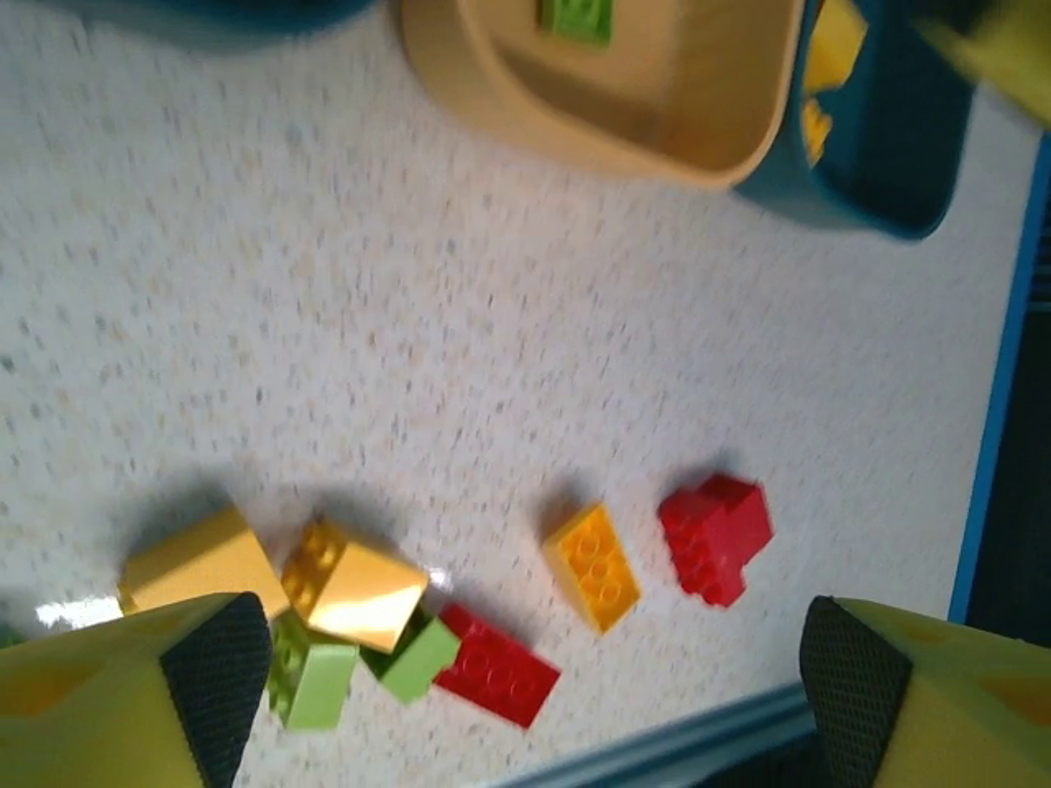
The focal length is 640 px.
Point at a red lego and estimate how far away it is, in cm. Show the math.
Position in the image: (495, 673)
Edges: (468, 698), (505, 636)
Span in pixels = √((505 − 468)² + (698 − 636)²) = 72 px
Actual span ≈ 3.1 cm
Distance = focal length × actual span ÷ span in pixels = 640 × 3.1 ÷ 72 = 27.6 cm
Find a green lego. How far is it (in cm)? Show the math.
Position in the image: (312, 668)
Edges: (293, 728), (318, 633)
Span in pixels = √((318 − 293)² + (728 − 633)²) = 98 px
Actual span ≈ 3.4 cm
Distance = focal length × actual span ÷ span in pixels = 640 × 3.4 ÷ 98 = 22.2 cm
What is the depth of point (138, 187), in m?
0.203
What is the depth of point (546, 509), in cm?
31.5
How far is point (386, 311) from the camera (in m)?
0.255
